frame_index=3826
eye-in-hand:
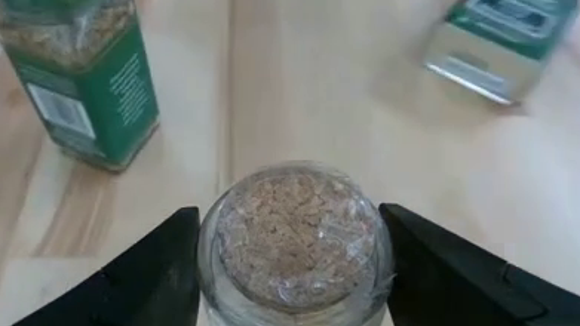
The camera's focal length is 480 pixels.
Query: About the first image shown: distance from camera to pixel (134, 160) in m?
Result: 0.239 meters
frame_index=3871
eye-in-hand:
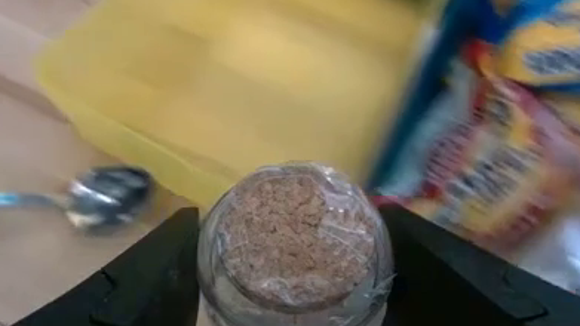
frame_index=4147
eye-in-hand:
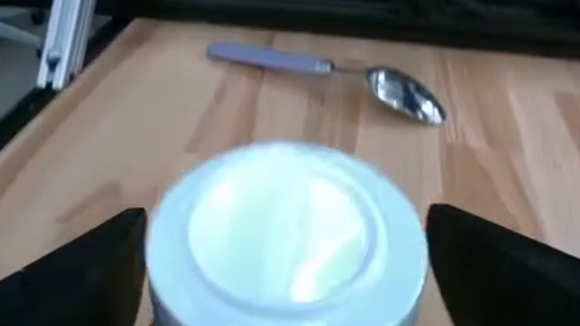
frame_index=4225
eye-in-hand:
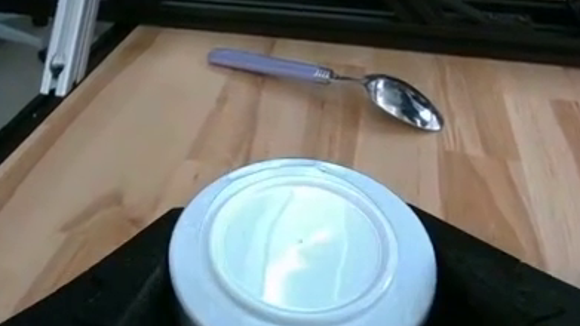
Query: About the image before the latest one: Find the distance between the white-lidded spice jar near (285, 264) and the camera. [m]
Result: 0.076 meters
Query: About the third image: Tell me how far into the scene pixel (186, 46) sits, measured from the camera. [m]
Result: 0.344 meters
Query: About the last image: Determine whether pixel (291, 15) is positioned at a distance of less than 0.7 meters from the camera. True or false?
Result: True
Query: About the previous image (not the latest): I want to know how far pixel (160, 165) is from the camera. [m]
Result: 0.246 meters
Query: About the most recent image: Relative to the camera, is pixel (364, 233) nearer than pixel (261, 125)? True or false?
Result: True
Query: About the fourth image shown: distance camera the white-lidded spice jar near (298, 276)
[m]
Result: 0.075 meters
